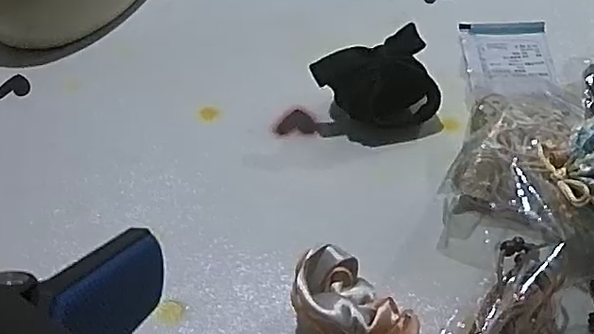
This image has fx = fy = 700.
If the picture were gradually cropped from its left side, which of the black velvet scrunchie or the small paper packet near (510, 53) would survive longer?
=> the small paper packet
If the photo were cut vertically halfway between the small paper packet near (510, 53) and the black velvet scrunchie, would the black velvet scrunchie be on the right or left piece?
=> left
